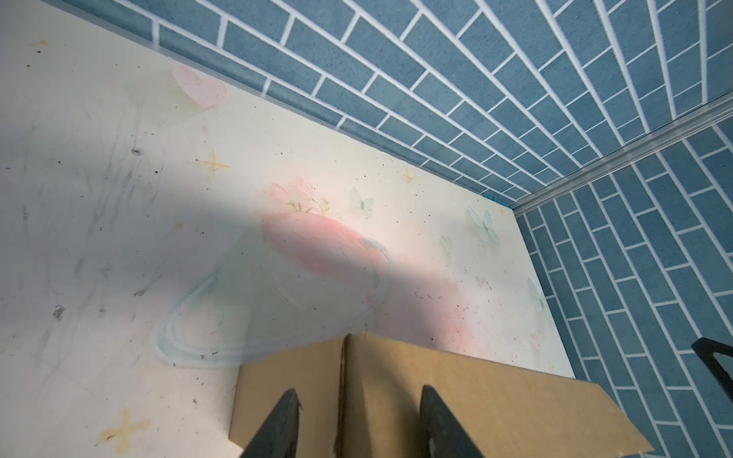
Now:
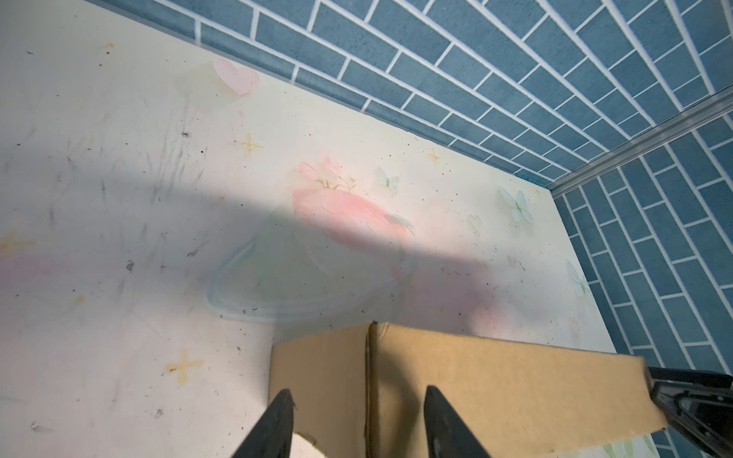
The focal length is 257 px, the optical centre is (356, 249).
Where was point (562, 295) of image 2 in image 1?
[524, 313]
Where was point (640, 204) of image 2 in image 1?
[589, 226]
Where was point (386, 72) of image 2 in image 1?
[362, 92]
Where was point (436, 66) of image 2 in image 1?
[412, 91]
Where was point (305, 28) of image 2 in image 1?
[278, 41]
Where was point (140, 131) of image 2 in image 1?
[78, 147]
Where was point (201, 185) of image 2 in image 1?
[154, 211]
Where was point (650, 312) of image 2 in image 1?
[597, 325]
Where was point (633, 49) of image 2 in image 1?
[587, 90]
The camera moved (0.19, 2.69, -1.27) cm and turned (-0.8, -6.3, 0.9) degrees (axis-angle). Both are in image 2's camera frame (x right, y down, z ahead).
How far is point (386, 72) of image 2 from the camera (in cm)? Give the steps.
In image 1: (362, 92)
Lens distortion: small, but non-square pixels can throw off triangulation
Depth ≈ 40.2 cm
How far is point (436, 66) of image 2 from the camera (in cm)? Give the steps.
In image 1: (412, 91)
Lens distortion: small, but non-square pixels can throw off triangulation
Depth ≈ 40.1 cm
